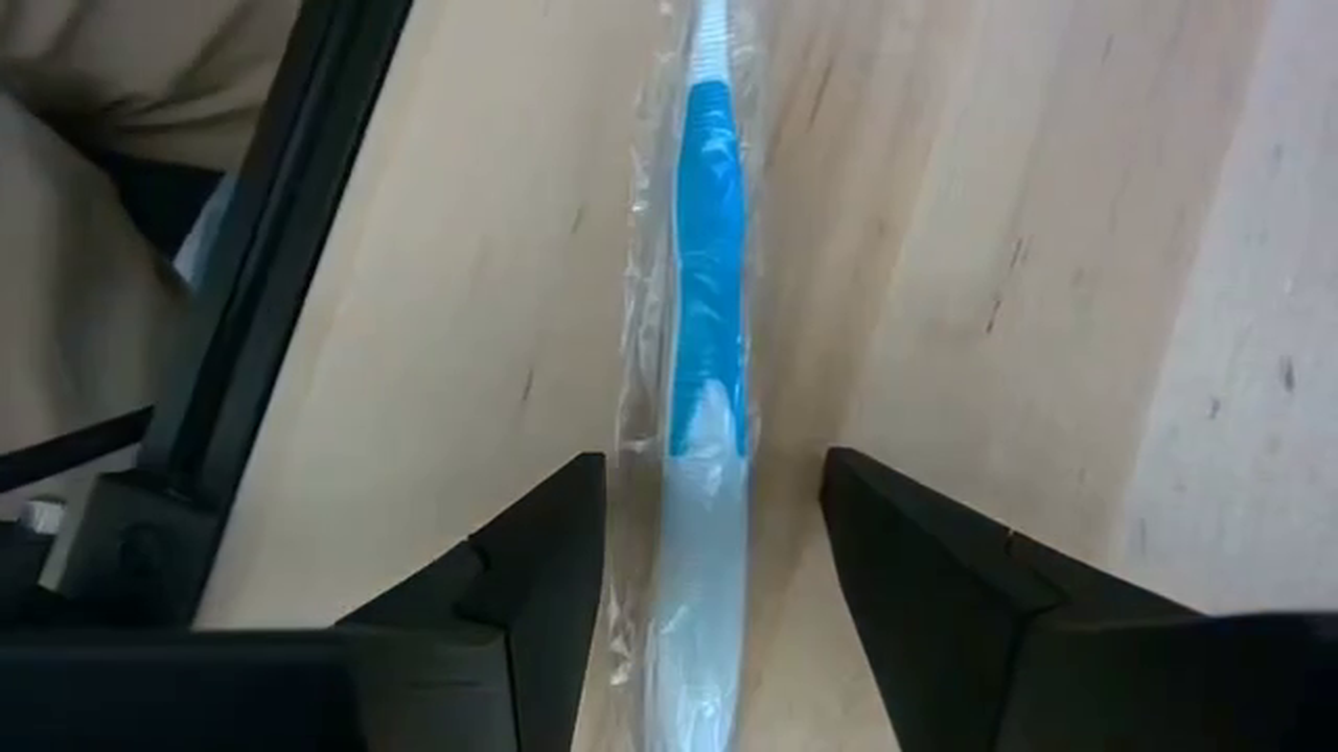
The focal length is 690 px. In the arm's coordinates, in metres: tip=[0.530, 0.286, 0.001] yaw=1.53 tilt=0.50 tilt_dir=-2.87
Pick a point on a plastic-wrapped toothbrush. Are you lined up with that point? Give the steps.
Plastic-wrapped toothbrush: pixel (703, 523)
Spot straight below the gripper: (732, 486)
Gap right in the image ≈ -0.003 m
Gap up in the image ≈ -0.004 m
Image right, in the arm's axes = (cos(yaw), sin(yaw)) = (cos(1.53), sin(1.53)) = (0.041, 0.999)
Image up, in the arm's axes = (-sin(yaw), cos(yaw)) = (-0.999, 0.041)
Move = gap right × image right + gap up × image up = -0.003 × (0.041, 0.999) + (-0.004) × (-0.999, 0.041) = (0.004, -0.003) m
New position = tip + move = (0.530, 0.286) + (0.004, -0.003) = (0.534, 0.283) m
Length of the move = √(0.004² + (-0.003)²) = 0.005 m
Lined up (within 0.02 m)? 0.005 < 0.02, so yes
